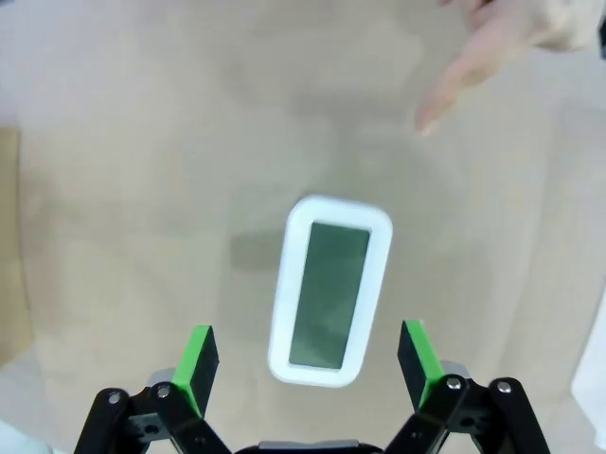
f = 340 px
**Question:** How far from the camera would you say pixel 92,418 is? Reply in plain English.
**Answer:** 0.080m or so.

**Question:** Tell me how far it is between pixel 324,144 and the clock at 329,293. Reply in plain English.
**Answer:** About 0.113m apart.

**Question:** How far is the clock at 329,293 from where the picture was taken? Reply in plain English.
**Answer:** Approximately 0.235m.

